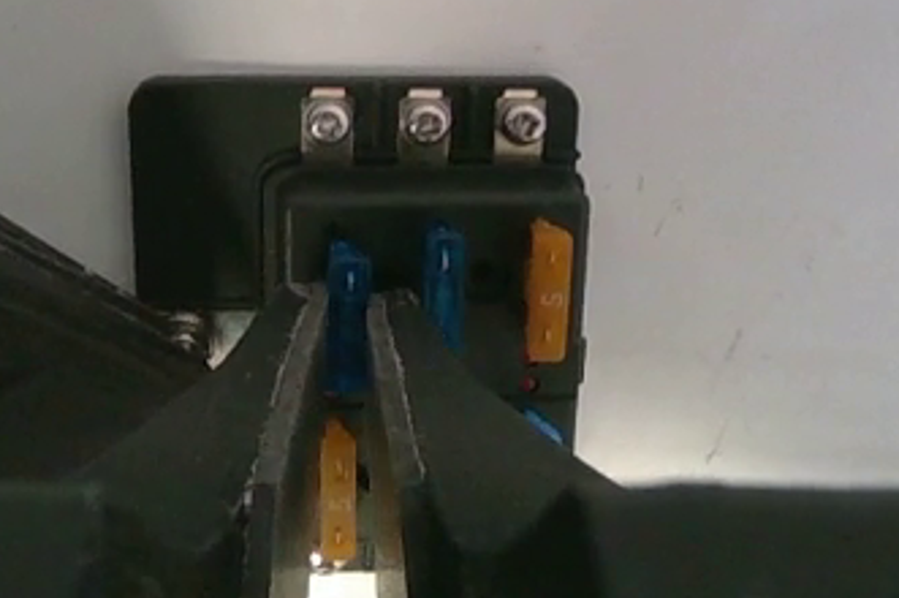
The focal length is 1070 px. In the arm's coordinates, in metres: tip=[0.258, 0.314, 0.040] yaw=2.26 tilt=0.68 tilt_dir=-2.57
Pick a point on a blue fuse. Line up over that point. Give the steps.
Blue fuse: pixel (346, 270)
Where the gripper would land: (323, 310)
Offset right in the image ~ 0.004 m
Offset up in the image ~ 0.005 m
Image right, in the arm's axes = (cos(yaw), sin(yaw)) = (cos(2.26), sin(2.26)) = (-0.636, 0.772)
Image up, in the arm's axes = (-sin(yaw), cos(yaw)) = (-0.772, -0.636)
Move = offset right * image right + offset up * image up = 0.004 * (-0.636, 0.772) + 0.005 * (-0.772, -0.636) = (-0.006, 0.000) m
New position = tip + move = (0.258, 0.314) + (-0.006, 0.000) = (0.252, 0.314) m
Distance to move = sqrt((-0.006)**2 + 0.000**2) = 0.006 m
Lined up before the move (within 0.02 m)? 0.006 < 0.02, so yes
